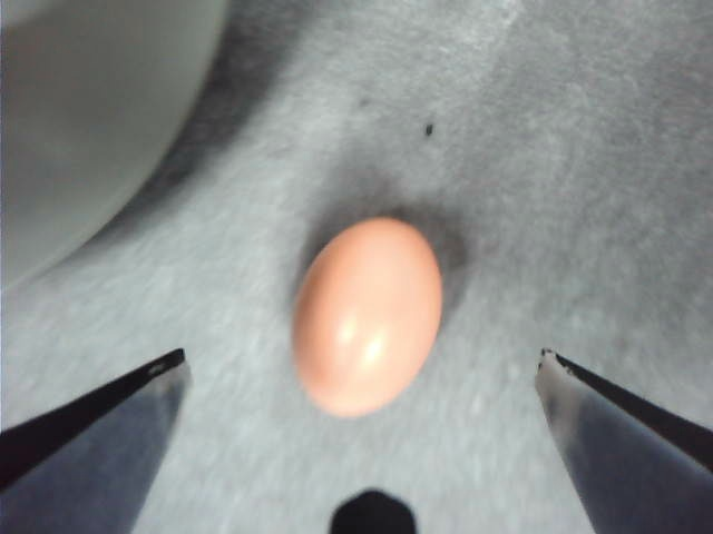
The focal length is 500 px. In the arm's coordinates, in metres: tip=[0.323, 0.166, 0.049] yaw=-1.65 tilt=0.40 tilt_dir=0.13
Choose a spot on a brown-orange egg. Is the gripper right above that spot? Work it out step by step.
Brown-orange egg: at (368, 315)
Going straight down, the gripper lands at: (366, 358)
Error right in the image ~ 0.000 m
Error up in the image ~ 0.012 m
Image right, in the arm's axes = (cos(yaw), sin(yaw)) = (cos(-1.65), sin(-1.65)) = (-0.079, -0.997)
Image up, in the arm's axes = (-sin(yaw), cos(yaw)) = (0.997, -0.079)
Move = error right * image right + error up * image up = 0.000 * (-0.079, -0.997) + 0.012 * (0.997, -0.079) = (0.012, -0.001) m
New position = tip + move = (0.323, 0.166) + (0.012, -0.001) = (0.335, 0.165) m
Length of the move = sqrt(0.012**2 + (-0.001)**2) = 0.012 m
Lined up (within 0.02 m)? 0.012 < 0.02, so yes
